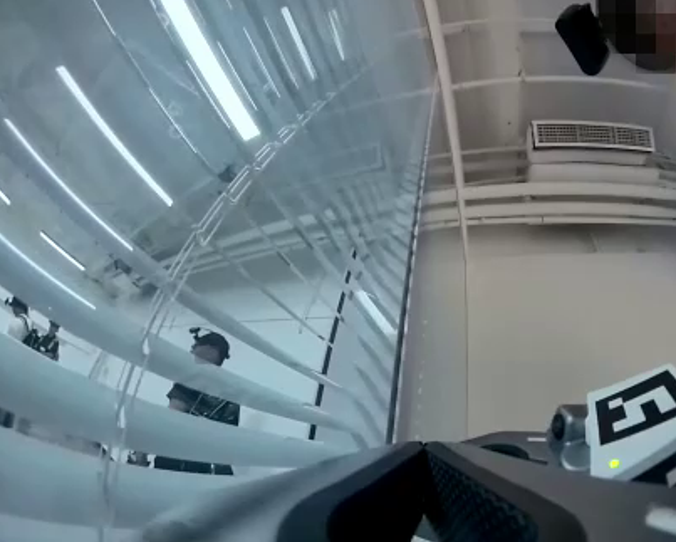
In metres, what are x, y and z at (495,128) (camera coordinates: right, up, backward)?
(1.055, 1.088, -1.500)

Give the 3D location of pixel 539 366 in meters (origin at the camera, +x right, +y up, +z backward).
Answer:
(1.059, -0.504, -1.002)

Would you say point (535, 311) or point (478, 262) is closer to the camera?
point (535, 311)

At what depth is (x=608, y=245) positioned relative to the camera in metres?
1.21

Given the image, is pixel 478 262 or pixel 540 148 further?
pixel 478 262

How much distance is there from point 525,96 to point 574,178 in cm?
67.6

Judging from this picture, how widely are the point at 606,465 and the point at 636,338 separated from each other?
1.82 meters

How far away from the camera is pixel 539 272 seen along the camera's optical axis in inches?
52.01

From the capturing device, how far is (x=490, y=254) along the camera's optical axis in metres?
1.56

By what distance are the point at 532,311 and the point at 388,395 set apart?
59.56 inches

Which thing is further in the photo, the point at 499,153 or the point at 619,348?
the point at 499,153

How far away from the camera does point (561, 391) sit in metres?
0.87

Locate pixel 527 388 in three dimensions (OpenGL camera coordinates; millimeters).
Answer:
(958, -607, -969)

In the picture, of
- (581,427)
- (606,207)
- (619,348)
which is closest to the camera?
(581,427)

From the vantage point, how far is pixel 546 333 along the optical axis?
1.09 meters

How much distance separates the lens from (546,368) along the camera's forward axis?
981 millimetres

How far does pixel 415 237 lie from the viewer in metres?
0.26

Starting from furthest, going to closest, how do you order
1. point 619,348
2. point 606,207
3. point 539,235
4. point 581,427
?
point 539,235 > point 606,207 > point 619,348 > point 581,427

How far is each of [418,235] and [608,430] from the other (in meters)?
0.25

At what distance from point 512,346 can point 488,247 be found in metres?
0.77

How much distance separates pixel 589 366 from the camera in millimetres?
865

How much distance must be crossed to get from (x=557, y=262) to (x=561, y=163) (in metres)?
0.67

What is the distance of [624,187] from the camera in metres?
0.94
